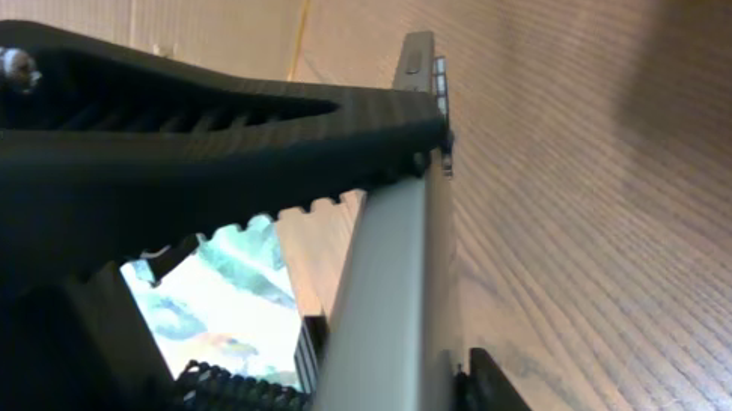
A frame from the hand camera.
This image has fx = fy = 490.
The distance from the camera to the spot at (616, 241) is 0.19 m.
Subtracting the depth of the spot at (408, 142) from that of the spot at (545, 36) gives 0.17 m.
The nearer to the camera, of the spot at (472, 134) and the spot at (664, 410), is the spot at (664, 410).
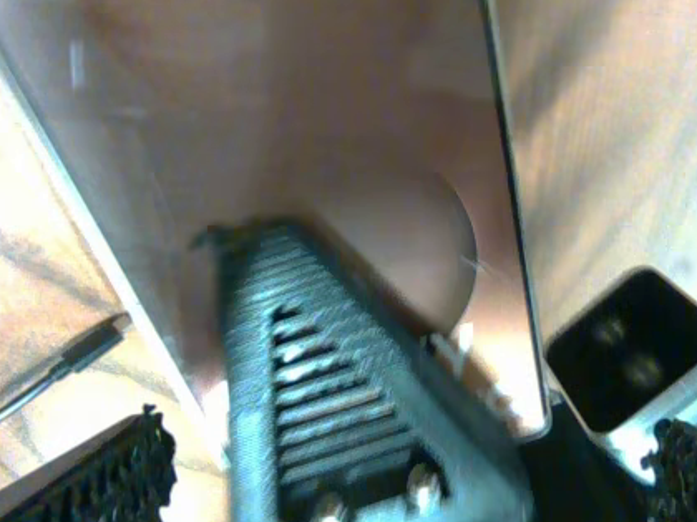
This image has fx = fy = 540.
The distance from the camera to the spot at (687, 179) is 0.43 m.
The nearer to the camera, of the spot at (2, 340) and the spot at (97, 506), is the spot at (97, 506).
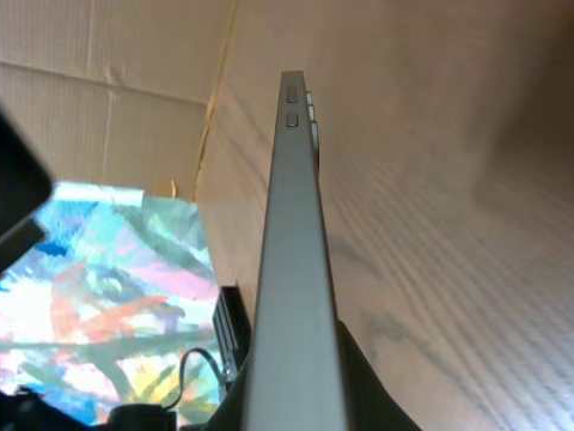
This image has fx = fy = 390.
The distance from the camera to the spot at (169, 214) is 0.87 m.
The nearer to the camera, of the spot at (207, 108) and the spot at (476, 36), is the spot at (476, 36).
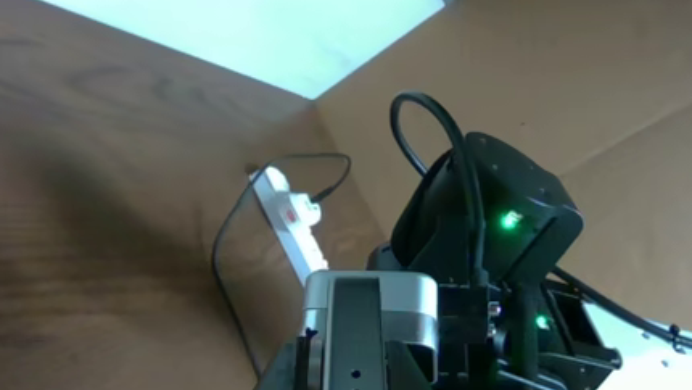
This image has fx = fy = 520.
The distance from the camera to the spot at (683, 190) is 0.90 m.
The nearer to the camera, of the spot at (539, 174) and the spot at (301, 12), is the spot at (539, 174).
